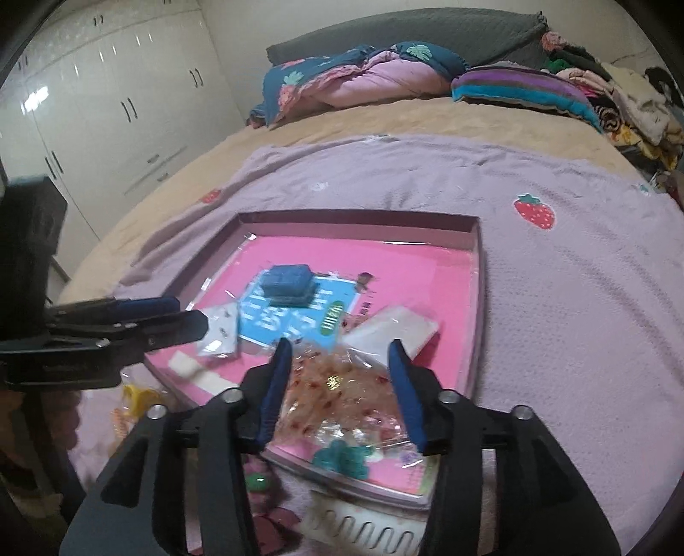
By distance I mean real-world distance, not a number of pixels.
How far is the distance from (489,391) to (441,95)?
122.3 centimetres

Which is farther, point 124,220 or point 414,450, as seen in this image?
point 124,220

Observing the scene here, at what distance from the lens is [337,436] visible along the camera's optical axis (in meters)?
0.15

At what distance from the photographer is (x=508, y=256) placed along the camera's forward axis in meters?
0.21

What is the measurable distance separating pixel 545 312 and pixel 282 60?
2402 mm

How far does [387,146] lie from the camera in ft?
1.49

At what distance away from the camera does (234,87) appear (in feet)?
6.77

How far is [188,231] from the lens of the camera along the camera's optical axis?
0.40 m

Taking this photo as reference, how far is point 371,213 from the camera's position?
0.853ft

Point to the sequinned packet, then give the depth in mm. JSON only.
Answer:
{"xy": [338, 398], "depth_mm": 141}

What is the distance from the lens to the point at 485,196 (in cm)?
28.3

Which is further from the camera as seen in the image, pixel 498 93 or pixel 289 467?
pixel 498 93

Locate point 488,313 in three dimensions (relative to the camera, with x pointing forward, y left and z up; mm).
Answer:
(180, -116, -25)

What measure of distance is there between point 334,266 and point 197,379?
0.575 ft

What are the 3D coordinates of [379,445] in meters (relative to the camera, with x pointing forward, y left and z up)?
(0.138, -0.024, -0.102)

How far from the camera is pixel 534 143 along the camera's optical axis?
39.5cm

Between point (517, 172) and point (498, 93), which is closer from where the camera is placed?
point (517, 172)

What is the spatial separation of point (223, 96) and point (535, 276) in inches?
118.71
